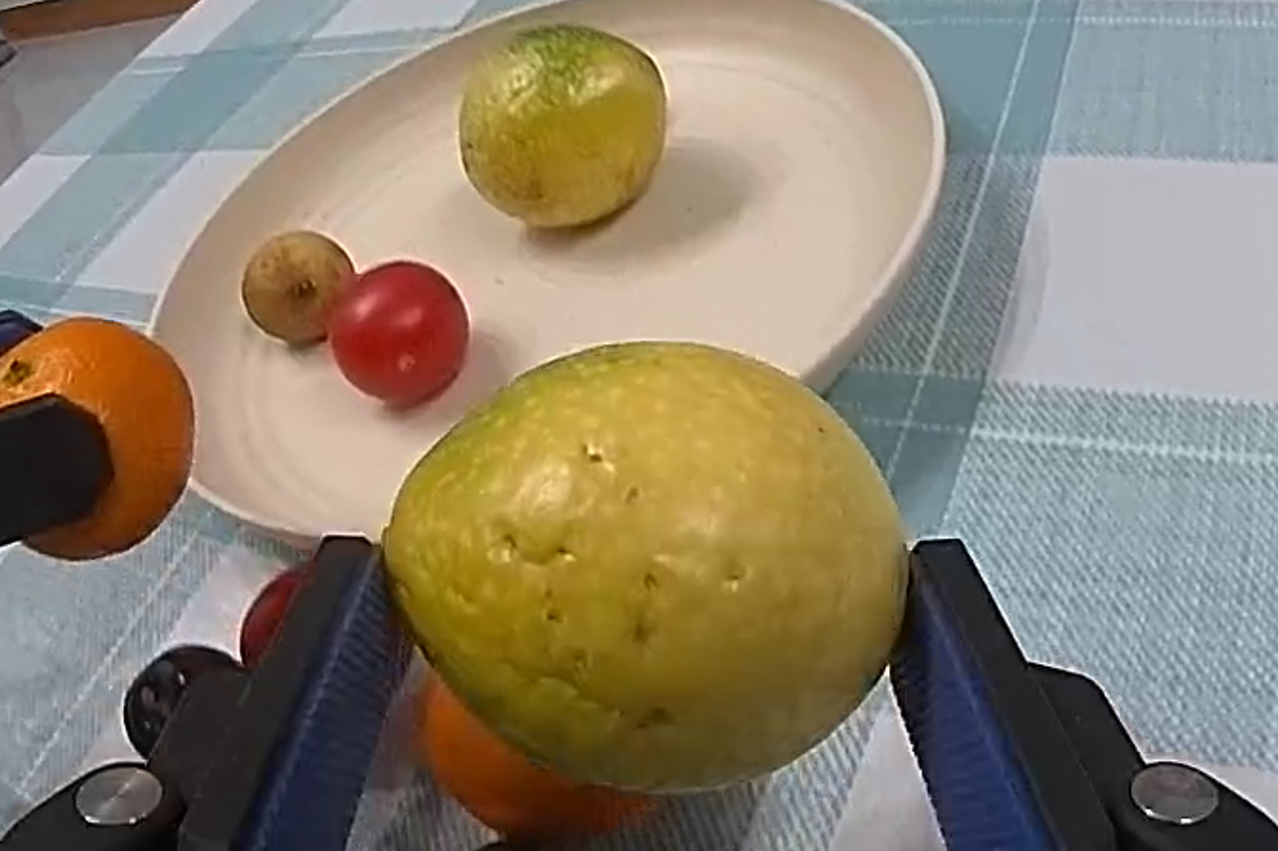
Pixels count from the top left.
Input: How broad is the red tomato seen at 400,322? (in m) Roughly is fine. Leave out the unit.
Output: 0.03
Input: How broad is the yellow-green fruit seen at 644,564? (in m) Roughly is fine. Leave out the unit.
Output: 0.04
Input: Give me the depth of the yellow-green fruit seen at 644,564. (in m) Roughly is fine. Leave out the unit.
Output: 0.10
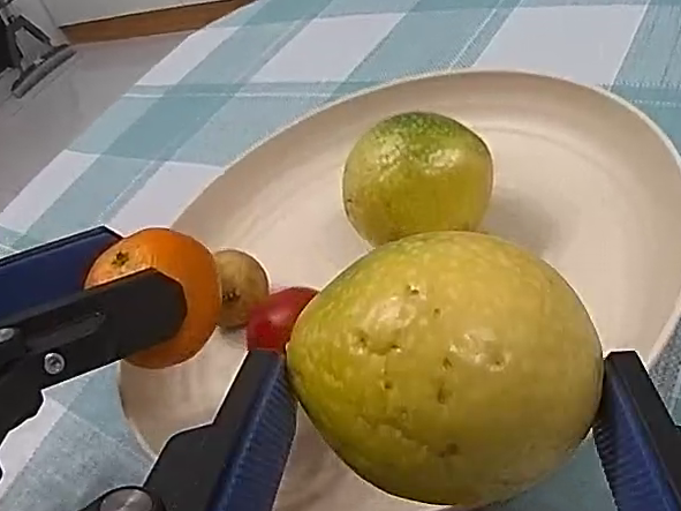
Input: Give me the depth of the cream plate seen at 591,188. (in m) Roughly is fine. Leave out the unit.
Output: 0.24
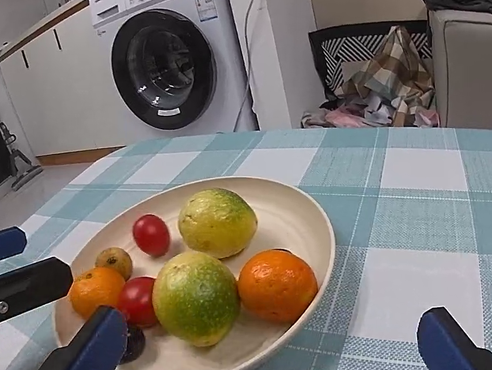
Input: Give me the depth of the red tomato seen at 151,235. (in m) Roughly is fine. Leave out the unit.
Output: 0.25
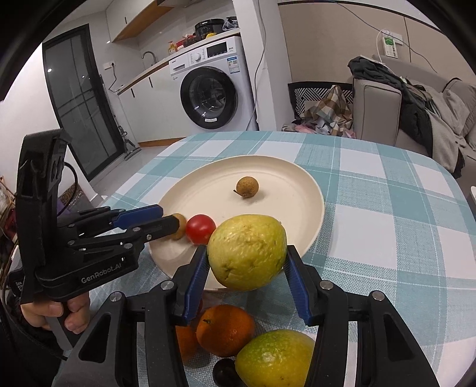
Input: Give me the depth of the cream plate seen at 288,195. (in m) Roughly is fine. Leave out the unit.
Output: 0.21
